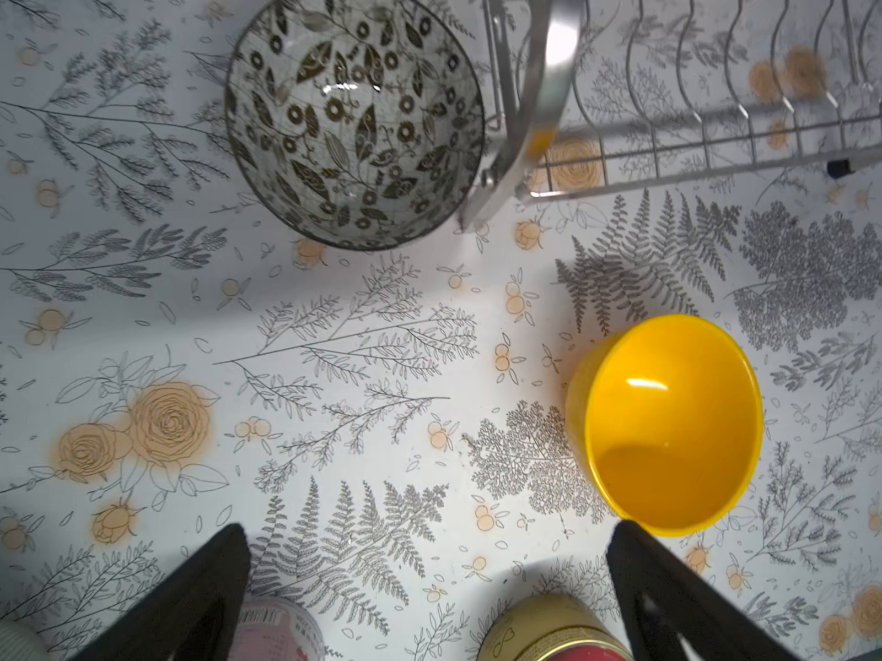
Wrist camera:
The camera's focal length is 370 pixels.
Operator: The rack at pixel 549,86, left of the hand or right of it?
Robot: right
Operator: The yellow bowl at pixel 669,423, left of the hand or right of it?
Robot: right
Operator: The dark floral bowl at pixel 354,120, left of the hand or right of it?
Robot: left
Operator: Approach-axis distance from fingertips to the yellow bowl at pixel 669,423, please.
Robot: 13.3 centimetres
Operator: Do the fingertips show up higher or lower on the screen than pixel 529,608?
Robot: higher
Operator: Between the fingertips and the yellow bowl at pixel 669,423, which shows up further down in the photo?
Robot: the fingertips
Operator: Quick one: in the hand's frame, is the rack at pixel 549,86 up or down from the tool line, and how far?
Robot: up 9.9 centimetres
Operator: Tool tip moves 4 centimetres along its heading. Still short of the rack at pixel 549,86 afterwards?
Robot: yes
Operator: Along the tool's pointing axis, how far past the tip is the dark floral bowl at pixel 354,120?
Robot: 18.3 centimetres
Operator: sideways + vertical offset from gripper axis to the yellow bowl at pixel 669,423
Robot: right 16.4 centimetres; down 7.8 centimetres
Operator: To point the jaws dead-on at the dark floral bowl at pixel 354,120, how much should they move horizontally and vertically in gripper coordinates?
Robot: left 4.1 centimetres; up 9.1 centimetres
